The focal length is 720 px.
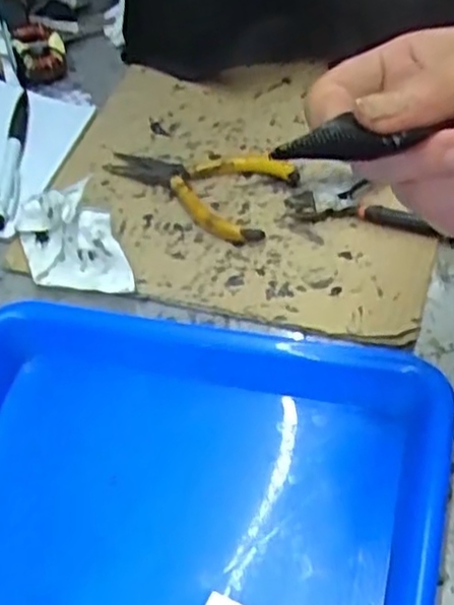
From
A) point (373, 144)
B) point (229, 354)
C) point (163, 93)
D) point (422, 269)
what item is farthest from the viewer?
point (163, 93)

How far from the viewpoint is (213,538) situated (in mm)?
338

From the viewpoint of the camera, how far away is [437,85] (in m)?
0.245

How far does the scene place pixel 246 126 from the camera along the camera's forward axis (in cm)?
52.0

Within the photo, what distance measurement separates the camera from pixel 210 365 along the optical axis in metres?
0.374

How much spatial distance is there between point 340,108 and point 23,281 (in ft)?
0.806

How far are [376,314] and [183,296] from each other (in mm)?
112

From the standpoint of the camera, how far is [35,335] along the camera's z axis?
0.396 meters

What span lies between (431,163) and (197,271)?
0.210m

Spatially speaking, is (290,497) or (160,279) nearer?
(290,497)

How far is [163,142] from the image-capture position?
50.9 centimetres

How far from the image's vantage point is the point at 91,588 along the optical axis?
32.6 centimetres

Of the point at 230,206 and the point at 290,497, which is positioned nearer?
the point at 290,497

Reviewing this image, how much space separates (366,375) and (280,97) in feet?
0.821

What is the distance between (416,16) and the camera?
0.494m

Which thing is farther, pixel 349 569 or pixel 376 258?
pixel 376 258

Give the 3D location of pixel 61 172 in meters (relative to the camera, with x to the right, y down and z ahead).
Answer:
(-0.112, -0.087, 0.509)

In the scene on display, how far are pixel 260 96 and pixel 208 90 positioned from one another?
37 millimetres

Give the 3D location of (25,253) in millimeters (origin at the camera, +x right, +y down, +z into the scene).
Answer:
(-125, -29, 461)

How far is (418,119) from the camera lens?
0.242 meters

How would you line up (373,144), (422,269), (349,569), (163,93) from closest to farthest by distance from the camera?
(373,144)
(349,569)
(422,269)
(163,93)

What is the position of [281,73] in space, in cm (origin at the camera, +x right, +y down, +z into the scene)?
(3.9, -15.9, 53.1)

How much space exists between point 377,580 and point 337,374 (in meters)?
0.103
